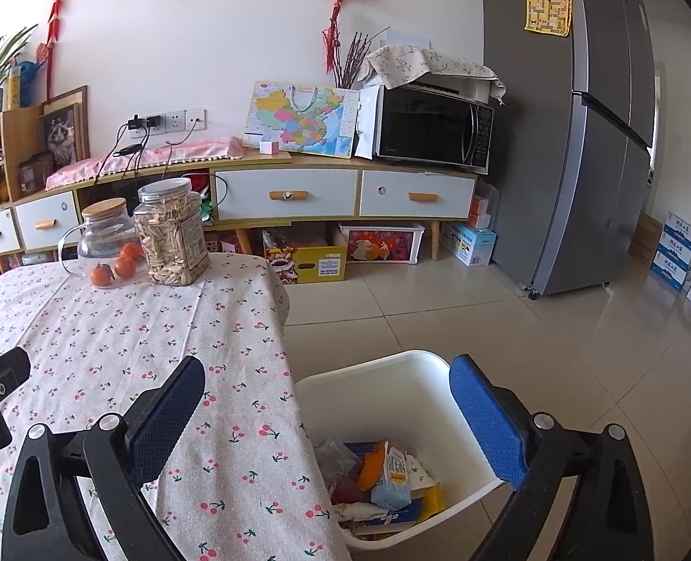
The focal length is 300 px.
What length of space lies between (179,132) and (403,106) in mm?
842

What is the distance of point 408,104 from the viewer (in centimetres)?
81.9

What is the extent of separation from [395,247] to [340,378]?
2.850 ft

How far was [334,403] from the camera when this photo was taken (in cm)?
37.9

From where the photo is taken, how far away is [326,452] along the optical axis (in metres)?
0.368

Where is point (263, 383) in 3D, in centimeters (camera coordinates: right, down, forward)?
(-8.0, 10.3, 28.0)

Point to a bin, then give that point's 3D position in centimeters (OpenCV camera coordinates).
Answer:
(407, 382), at (9.0, 14.6, 41.1)

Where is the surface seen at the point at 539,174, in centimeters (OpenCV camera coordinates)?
(72.8, -38.7, 90.6)

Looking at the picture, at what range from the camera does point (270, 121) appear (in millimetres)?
986

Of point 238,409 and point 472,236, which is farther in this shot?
point 472,236

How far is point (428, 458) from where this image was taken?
41.3 centimetres

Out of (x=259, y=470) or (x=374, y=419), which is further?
(x=374, y=419)

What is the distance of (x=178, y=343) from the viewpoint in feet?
0.993

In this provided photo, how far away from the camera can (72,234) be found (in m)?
0.751

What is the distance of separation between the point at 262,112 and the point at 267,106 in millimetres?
30

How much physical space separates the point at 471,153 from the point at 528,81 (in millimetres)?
431

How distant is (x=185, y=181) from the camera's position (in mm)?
375

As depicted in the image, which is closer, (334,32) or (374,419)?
(374,419)
